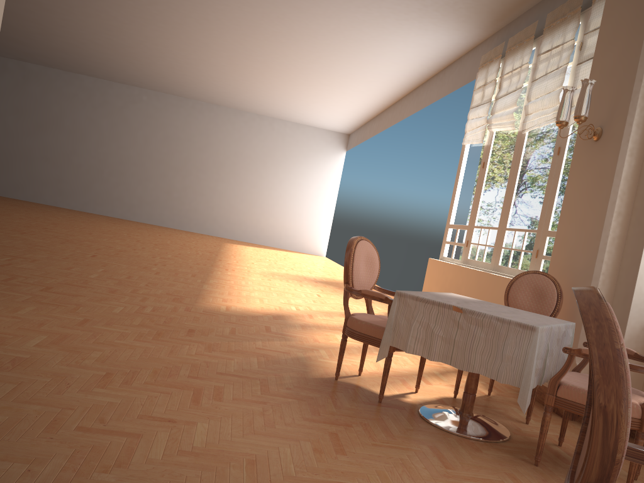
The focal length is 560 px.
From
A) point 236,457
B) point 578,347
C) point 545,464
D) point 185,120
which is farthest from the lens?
point 185,120

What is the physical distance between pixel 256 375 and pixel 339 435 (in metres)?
0.85

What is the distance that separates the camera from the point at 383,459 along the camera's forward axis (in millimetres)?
2431

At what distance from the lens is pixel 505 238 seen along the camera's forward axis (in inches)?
238

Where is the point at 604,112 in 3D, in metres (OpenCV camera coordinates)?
(1.97, -0.94, 3.89)

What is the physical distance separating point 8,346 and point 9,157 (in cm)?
1579

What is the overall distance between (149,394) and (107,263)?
451 cm

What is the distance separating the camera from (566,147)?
5.21 meters

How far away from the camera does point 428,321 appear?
2.93m

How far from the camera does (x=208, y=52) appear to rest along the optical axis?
37.6 feet

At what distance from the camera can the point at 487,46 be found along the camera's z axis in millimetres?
7840

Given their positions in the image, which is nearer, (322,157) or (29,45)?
(29,45)

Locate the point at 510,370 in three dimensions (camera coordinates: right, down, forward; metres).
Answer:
(0.90, 0.59, 2.67)

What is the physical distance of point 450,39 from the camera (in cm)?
820

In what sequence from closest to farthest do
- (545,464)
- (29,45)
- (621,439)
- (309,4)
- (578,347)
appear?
(621,439) < (545,464) < (578,347) < (309,4) < (29,45)

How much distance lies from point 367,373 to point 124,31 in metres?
9.90

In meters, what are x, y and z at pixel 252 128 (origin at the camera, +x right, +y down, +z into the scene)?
(-2.17, -3.74, 17.41)

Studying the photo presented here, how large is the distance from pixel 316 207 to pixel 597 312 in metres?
17.0

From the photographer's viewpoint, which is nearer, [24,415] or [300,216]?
[24,415]

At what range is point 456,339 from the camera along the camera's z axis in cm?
283

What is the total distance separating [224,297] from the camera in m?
5.99

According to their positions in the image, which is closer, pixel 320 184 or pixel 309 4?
pixel 309 4

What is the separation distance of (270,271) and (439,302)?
7021 mm
